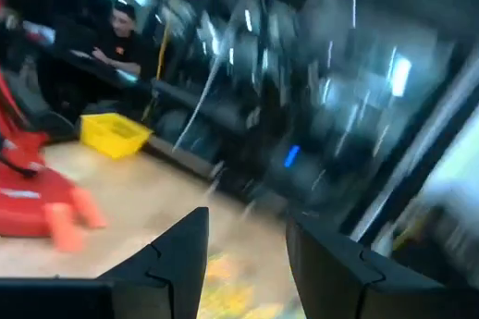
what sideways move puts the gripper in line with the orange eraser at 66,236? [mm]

Something like 192 mm left.

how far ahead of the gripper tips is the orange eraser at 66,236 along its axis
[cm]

Approximately 20.8 cm.

